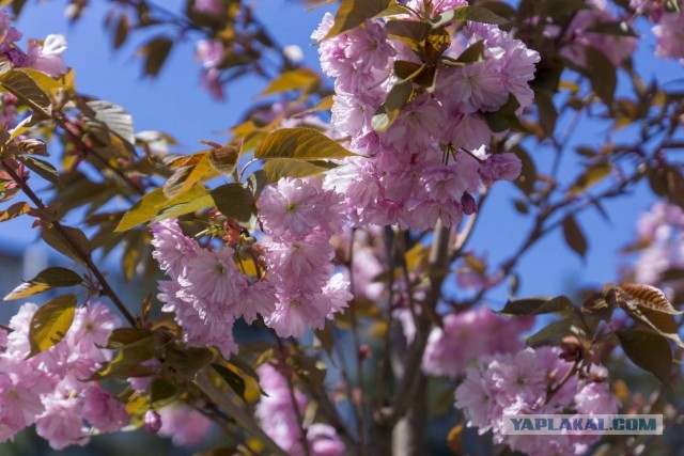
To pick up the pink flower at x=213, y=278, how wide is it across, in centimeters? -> Best guess: 4.6 centimeters.
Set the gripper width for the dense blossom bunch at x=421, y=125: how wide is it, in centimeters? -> The dense blossom bunch at x=421, y=125: about 15.5 centimeters.
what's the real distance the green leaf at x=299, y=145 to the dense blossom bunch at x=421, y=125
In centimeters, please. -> Approximately 8.5 centimeters.
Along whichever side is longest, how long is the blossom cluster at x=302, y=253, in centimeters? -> It comes to about 10.9 centimeters.
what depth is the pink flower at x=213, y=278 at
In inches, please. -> Roughly 32.7 inches from the viewpoint.
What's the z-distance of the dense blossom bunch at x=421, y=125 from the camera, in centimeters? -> Its depth is about 80.7 centimeters.
